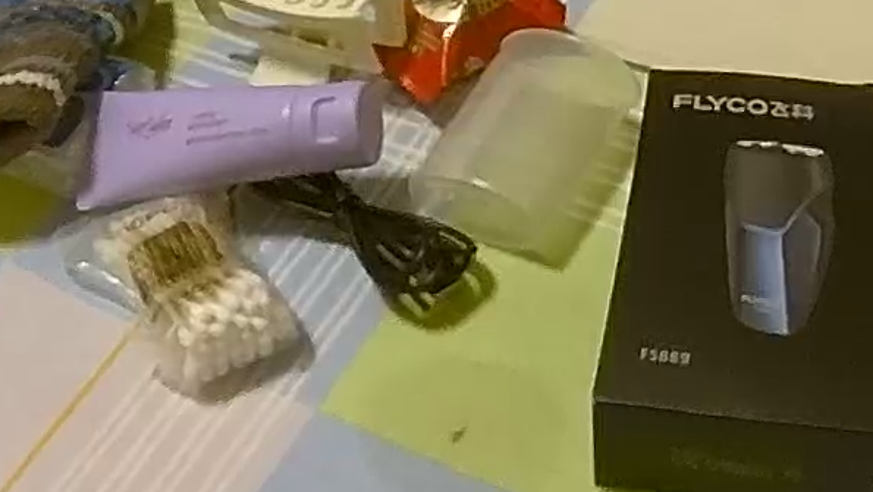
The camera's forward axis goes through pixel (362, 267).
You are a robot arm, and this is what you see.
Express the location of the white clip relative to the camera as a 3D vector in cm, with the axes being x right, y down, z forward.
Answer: [-3.1, -10.0, 39.8]
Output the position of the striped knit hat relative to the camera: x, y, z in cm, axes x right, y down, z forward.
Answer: [-12.9, -6.7, 36.5]
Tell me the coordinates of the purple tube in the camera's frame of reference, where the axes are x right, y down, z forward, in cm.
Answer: [-4.7, -4.6, 35.7]
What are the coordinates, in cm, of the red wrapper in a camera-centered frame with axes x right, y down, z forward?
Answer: [3.4, -9.2, 40.0]
